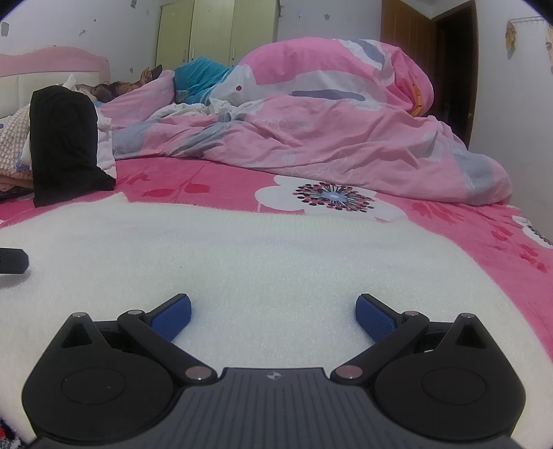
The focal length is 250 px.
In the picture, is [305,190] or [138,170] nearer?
[305,190]

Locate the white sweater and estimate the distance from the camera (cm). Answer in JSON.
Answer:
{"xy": [263, 255], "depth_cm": 18.2}

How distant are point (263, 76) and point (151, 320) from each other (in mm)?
904

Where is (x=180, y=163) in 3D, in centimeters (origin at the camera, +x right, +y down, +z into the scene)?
(-21.0, -16.4, 53.6)

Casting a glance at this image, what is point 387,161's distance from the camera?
0.490 meters

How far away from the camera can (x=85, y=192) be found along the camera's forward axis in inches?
14.38

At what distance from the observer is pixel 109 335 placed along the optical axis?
7.0 cm

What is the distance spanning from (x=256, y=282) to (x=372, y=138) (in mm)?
500

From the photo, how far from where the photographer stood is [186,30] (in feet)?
5.136

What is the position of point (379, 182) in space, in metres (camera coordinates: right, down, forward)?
(0.207, -0.107, 0.473)

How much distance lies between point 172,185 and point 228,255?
0.980 ft

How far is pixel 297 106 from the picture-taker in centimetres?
60.9

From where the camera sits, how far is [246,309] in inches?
5.42

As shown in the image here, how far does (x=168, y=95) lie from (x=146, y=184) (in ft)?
2.353

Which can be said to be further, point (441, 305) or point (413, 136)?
point (413, 136)

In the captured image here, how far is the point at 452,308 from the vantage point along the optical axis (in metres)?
0.128

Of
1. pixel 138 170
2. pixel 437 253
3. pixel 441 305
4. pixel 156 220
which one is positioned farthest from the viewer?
pixel 138 170

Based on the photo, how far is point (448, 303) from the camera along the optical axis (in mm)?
135

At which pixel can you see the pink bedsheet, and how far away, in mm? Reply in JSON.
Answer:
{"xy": [484, 241], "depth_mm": 321}
